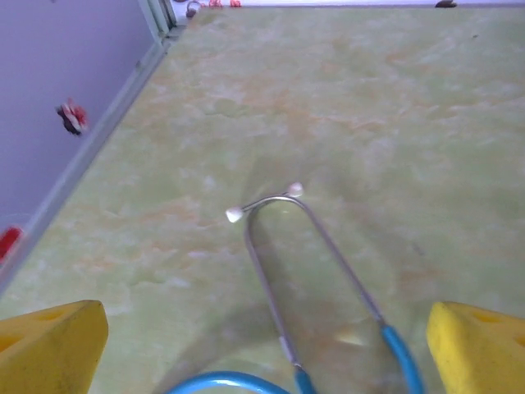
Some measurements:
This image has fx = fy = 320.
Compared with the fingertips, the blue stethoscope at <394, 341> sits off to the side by seventy-five millimetres to the right.
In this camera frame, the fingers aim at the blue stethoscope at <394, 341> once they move down.
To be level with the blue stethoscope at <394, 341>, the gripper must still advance fifty-five millimetres.
